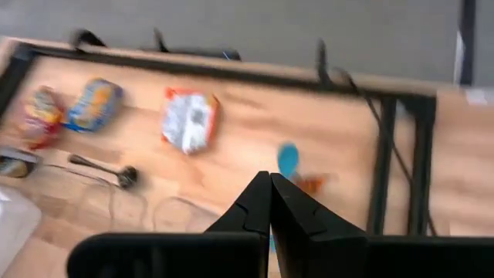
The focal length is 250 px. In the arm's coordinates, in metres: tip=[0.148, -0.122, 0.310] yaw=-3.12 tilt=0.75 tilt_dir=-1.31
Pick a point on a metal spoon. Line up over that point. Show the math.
Metal spoon: pixel (126, 174)
Where the gripper would land: (297, 222)
Gap right in the picture ≈ -0.312 m
Gap up in the picture ≈ 0.086 m
Picture right, in the arm's axes = (cos(yaw), sin(yaw)) = (cos(-3.12), sin(-3.12)) = (-1.000, -0.022)
Picture up, in the arm's axes = (-sin(yaw), cos(yaw)) = (0.022, -1.000)
Move = gap right × picture right + gap up × picture up = -0.312 × (-1.000, -0.022) + 0.086 × (0.022, -1.000) = (0.314, -0.079) m
Goal = tip + move = (0.148, -0.122) + (0.314, -0.079) = (0.462, -0.201) m
Length of the move = √(0.314² + (-0.079)²) = 0.324 m
Lined up before the move (within 0.02 m)? 0.324 ≥ 0.02, so no
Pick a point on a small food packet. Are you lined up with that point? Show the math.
Small food packet: pixel (191, 109)
Where the gripper would land: (297, 222)
Gap right in the picture ≈ -0.184 m
Gap up in the picture ≈ 0.204 m
Picture right, in the arm's axes = (cos(yaw), sin(yaw)) = (cos(-3.12), sin(-3.12)) = (-1.000, -0.022)
Picture up, in the arm's axes = (-sin(yaw), cos(yaw)) = (0.022, -1.000)
Move = gap right × picture right + gap up × picture up = -0.184 × (-1.000, -0.022) + 0.204 × (0.022, -1.000) = (0.188, -0.200) m
Goal = tip + move = (0.148, -0.122) + (0.188, -0.200) = (0.336, -0.322) m
Length of the move = √(0.188² + (-0.200)²) = 0.274 m
Lined up (within 0.02 m)? 0.274 ≥ 0.02, so no
